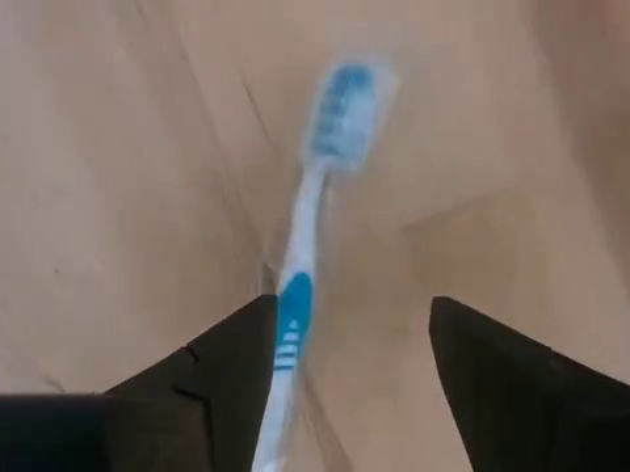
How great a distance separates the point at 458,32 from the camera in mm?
138

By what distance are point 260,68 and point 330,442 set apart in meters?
0.128

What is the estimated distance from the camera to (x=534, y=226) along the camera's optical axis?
14.7 centimetres

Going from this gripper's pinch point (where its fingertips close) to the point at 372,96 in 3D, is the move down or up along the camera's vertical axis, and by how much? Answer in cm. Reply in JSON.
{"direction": "up", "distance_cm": 5.9}

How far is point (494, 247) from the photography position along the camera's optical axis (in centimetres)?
14.7

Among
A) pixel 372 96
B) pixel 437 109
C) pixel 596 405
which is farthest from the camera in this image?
pixel 437 109

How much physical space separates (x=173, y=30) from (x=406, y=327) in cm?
12.2

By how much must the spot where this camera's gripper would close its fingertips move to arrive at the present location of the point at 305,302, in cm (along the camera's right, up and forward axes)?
(-1.6, -0.2, 2.7)

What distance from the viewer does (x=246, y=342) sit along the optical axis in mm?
78

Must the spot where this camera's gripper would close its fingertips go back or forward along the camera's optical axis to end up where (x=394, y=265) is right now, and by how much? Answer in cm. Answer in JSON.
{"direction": "forward", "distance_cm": 3.6}

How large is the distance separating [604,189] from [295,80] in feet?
0.373

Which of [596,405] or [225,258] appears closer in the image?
[596,405]

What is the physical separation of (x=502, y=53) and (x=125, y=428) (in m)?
0.151

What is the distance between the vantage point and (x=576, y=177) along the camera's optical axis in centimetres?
14.6

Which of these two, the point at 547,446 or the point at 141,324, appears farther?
the point at 141,324

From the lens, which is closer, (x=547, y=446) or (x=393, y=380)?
(x=547, y=446)

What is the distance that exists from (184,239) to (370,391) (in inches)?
3.23

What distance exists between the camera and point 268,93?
136 mm

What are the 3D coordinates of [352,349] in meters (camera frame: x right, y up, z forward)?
(0.013, -0.039, 0.146)

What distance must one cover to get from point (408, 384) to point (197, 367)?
0.333 ft

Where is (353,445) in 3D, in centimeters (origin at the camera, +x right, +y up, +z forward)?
(1.4, -7.4, 15.0)

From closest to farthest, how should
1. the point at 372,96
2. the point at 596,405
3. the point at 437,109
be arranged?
the point at 596,405, the point at 372,96, the point at 437,109

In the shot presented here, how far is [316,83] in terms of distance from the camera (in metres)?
0.137

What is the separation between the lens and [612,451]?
0.158 feet

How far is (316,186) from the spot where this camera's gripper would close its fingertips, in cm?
4.6

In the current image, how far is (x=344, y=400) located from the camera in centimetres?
14.8

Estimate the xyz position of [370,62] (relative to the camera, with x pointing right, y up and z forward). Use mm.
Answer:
(18, 56, 137)
